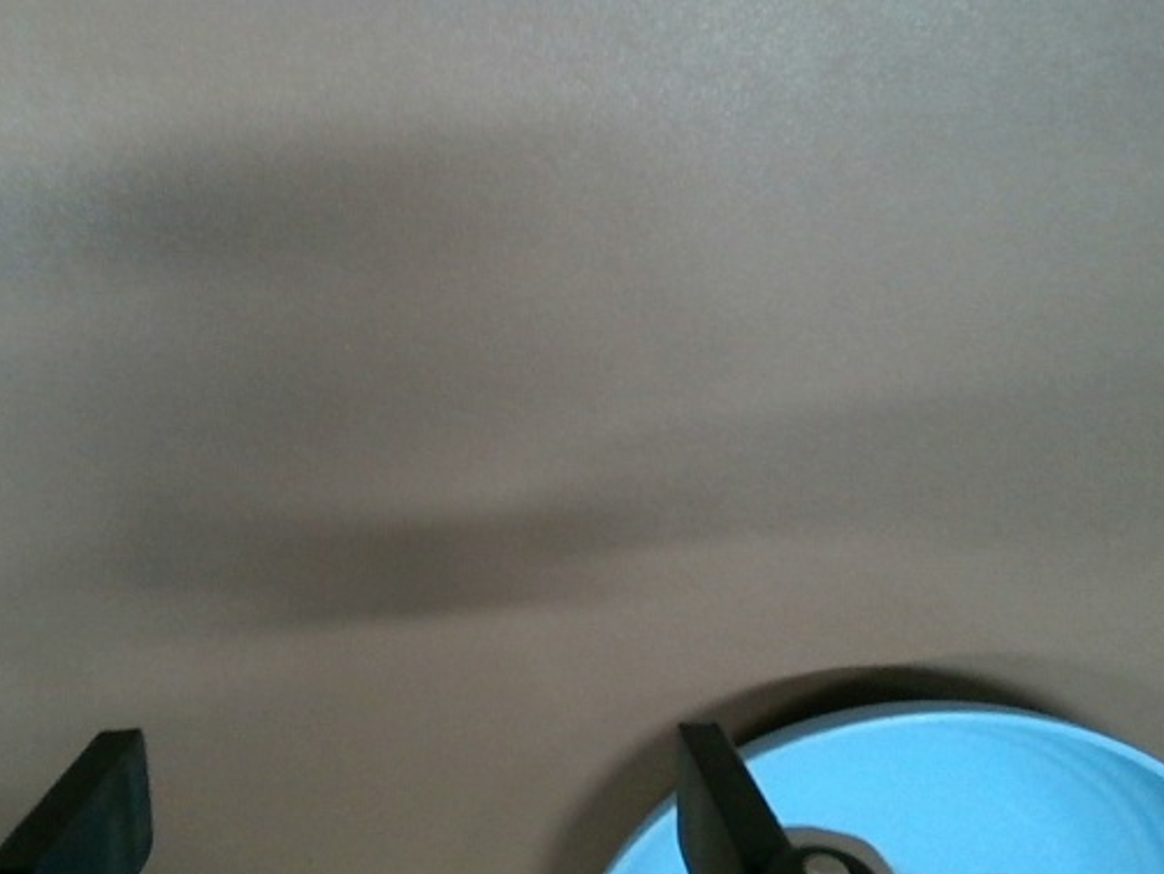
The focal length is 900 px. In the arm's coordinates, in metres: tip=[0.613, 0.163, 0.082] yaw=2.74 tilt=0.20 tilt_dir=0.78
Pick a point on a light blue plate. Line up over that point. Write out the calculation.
Light blue plate: pixel (965, 791)
Going straight down, the gripper lands at: (453, 538)
Offset right in the picture ~ 0.147 m
Offset up in the picture ~ -0.077 m
Picture right, in the arm's axes = (cos(yaw), sin(yaw)) = (cos(2.74), sin(2.74)) = (-0.920, 0.391)
Picture up, in the arm's axes = (-sin(yaw), cos(yaw)) = (-0.391, -0.920)
Move = offset right * picture right + offset up * picture up = 0.147 * (-0.920, 0.391) + (-0.077) * (-0.391, -0.920) = (-0.105, 0.128) m
Goal = tip + move = (0.613, 0.163) + (-0.105, 0.128) = (0.508, 0.291) m
Distance to move = sqrt((-0.105)**2 + 0.128**2) = 0.166 m
Lined up before the move (within 0.02 m)? 0.166 >= 0.02, so no
